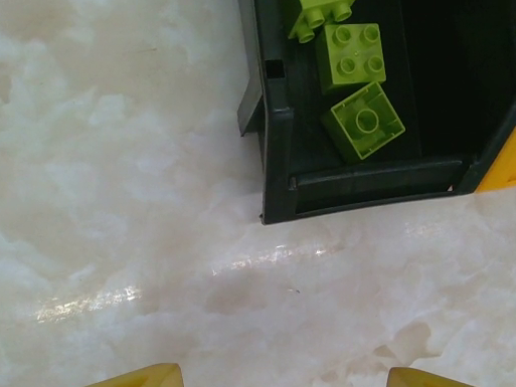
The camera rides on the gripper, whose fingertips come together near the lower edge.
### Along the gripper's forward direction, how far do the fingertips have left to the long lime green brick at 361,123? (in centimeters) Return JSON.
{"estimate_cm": 15.9}

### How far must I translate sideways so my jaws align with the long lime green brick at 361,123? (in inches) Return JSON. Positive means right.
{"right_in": 1.7}

